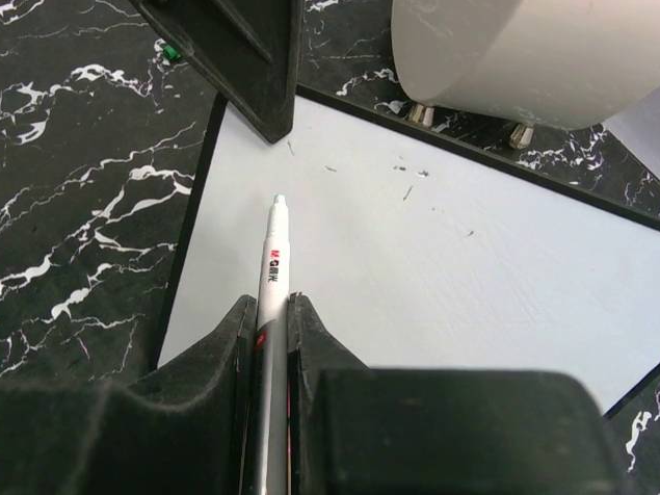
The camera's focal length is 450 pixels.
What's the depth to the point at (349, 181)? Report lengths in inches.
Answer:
8.8 inches
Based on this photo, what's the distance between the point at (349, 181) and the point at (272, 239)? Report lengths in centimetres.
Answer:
7.5 centimetres
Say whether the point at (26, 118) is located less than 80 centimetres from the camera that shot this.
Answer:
yes
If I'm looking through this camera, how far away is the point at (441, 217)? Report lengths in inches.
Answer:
9.2 inches
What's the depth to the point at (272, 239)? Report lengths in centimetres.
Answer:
16.0 centimetres
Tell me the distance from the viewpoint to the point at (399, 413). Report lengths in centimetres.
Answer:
3.2 centimetres
